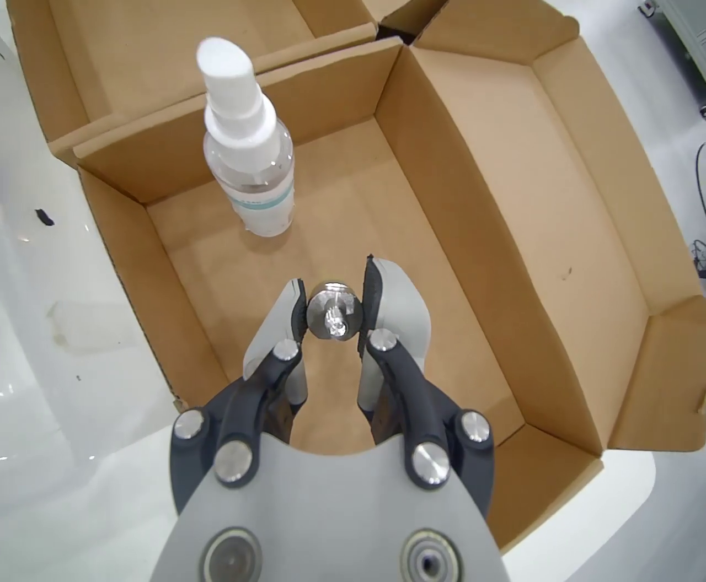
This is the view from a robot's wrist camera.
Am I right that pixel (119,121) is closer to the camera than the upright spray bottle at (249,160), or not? nope
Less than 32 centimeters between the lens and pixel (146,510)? yep
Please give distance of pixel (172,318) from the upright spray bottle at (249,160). ~11.1 centimeters
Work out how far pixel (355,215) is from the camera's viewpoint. ~21.9 centimeters
